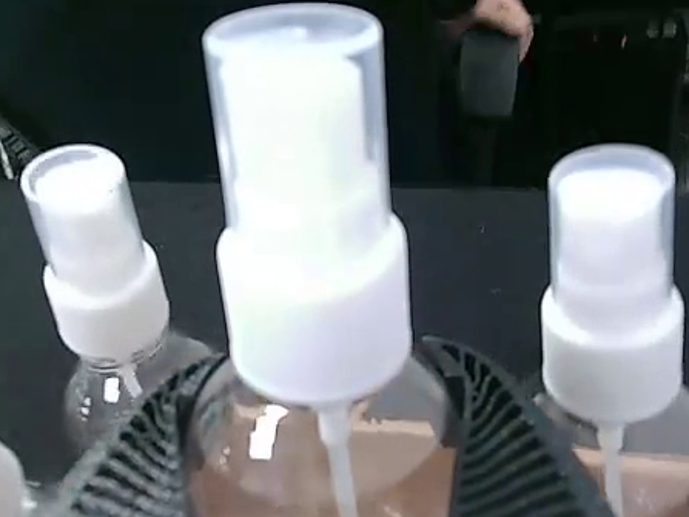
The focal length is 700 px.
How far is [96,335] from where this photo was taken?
0.15 metres

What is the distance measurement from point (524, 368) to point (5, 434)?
0.657 ft

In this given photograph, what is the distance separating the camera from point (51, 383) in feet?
0.96

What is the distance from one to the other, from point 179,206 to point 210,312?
0.10m

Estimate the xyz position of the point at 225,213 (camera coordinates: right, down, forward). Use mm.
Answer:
(-64, -24, 378)

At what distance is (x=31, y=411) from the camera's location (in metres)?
0.28

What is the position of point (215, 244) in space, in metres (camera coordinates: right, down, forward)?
(-0.065, -0.007, 0.355)

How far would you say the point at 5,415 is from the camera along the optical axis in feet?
0.92

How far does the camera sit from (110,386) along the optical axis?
0.16 metres

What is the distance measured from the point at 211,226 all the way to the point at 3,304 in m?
0.10

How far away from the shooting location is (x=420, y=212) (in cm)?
35.1

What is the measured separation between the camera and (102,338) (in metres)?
0.15

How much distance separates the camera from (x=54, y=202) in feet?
0.43

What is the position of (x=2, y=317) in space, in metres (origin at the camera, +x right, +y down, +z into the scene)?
(-0.160, 0.027, 0.334)

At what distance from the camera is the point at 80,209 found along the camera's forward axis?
0.432 feet
